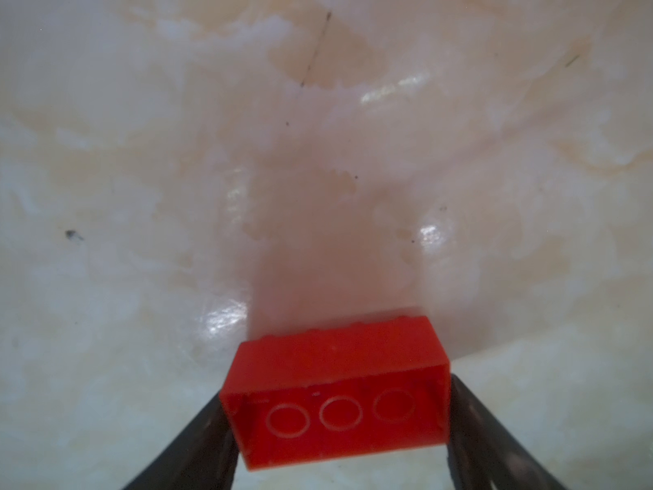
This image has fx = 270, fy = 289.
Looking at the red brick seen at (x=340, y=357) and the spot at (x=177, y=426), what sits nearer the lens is the red brick seen at (x=340, y=357).
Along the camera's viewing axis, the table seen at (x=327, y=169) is 0.08 metres out.
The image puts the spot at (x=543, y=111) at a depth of 0.07 metres.
